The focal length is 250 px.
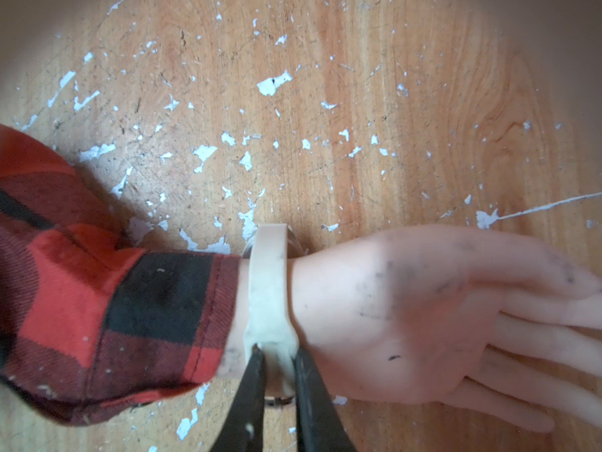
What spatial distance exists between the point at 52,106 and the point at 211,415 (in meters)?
0.181

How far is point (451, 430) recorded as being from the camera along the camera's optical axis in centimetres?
14.7

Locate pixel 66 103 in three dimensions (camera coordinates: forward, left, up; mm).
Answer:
(130, 132, 64)

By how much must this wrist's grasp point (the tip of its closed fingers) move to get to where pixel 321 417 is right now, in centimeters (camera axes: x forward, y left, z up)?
(-3.1, -1.2, 0.3)

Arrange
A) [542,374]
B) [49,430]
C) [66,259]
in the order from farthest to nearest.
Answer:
[542,374] > [49,430] > [66,259]

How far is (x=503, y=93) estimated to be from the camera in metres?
0.158

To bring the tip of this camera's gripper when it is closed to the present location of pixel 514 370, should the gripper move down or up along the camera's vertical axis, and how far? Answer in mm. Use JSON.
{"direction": "down", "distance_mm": 23}

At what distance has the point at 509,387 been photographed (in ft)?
0.481

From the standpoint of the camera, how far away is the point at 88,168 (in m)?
0.130

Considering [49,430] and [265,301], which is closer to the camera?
[265,301]

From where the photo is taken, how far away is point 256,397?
0.234 ft

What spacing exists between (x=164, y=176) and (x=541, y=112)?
0.222 metres

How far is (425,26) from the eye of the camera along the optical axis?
0.508ft

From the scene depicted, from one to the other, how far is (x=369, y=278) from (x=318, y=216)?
50 mm

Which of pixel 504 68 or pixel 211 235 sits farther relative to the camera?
pixel 504 68

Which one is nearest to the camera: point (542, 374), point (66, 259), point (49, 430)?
point (66, 259)

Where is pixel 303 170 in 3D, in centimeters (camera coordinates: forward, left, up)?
(14.3, 0.0, 2.9)

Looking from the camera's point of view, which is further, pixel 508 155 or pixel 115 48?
pixel 508 155

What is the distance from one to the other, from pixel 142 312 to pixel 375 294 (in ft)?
0.290

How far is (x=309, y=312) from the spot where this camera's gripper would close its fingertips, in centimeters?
2.1

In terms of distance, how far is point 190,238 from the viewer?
135 millimetres

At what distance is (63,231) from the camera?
8.9 cm

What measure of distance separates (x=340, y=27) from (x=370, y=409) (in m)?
0.202

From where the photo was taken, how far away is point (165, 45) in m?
0.137

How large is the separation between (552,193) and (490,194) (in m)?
0.037

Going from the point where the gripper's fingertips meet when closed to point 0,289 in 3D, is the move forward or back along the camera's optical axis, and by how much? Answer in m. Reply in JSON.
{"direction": "back", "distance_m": 0.018}

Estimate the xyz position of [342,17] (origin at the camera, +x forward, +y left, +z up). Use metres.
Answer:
(0.149, -0.024, 0.115)
